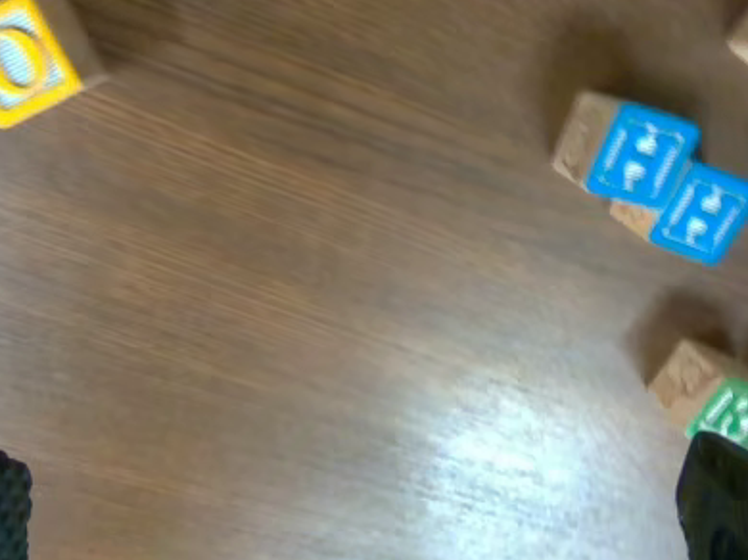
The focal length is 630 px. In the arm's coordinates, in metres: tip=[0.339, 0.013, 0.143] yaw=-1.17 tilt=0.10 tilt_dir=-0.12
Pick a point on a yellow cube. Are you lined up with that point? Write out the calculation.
Yellow cube: pixel (16, 48)
Spot straight below the gripper: (313, 206)
Gap right in the image ≈ -0.087 m
Gap up in the image ≈ 0.059 m
Image right, in the arm's axes = (cos(yaw), sin(yaw)) = (cos(-1.17), sin(-1.17)) = (0.390, -0.921)
Image up, in the arm's axes = (-sin(yaw), cos(yaw)) = (0.921, 0.390)
Move = gap right * image right + gap up * image up = -0.087 * (0.390, -0.921) + 0.059 * (0.921, 0.390) = (0.020, 0.103) m
New position = tip + move = (0.339, 0.013) + (0.020, 0.103) = (0.359, 0.116) m
Distance to move = sqrt(0.020^2 + 0.103^2) = 0.105 m
Lined up (within 0.02 m)? 0.105 >= 0.02, so no
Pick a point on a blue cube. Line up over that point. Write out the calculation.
Blue cube: pixel (651, 140)
Spot straight below the gripper: (313, 206)
Gap right in the image ≈ 0.110 m
Gap up in the image ≈ 0.031 m
Image right, in the arm's axes = (cos(yaw), sin(yaw)) = (cos(-1.17), sin(-1.17)) = (0.390, -0.921)
Image up, in the arm's axes = (-sin(yaw), cos(yaw)) = (0.921, 0.390)
Move = gap right * image right + gap up * image up = 0.110 * (0.390, -0.921) + 0.031 * (0.921, 0.390) = (0.071, -0.089) m
New position = tip + move = (0.339, 0.013) + (0.071, -0.089) = (0.410, -0.076) m
Distance to move = sqrt(0.071^2 + (-0.089)^2) = 0.114 m
Lined up to begin with (within 0.02 m)? 0.114 >= 0.02, so no
